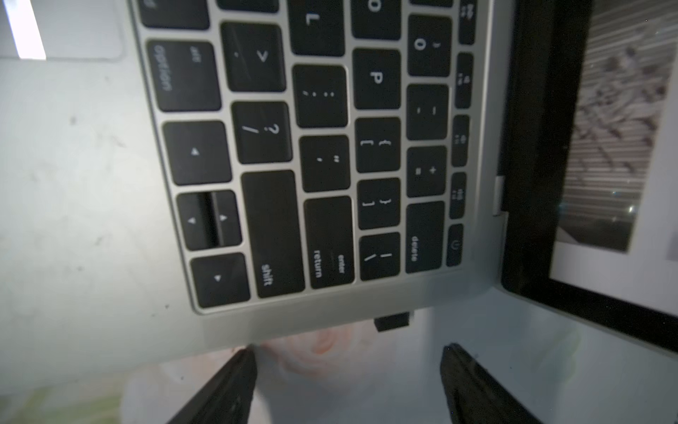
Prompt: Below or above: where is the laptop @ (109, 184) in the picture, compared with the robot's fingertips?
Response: above

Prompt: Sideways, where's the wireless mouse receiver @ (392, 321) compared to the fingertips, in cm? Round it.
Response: right: 2

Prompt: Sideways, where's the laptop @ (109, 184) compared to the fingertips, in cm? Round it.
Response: left: 7

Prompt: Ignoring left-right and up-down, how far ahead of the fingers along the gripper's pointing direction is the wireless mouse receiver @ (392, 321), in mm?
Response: 15

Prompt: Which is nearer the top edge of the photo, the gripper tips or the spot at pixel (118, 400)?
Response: the gripper tips

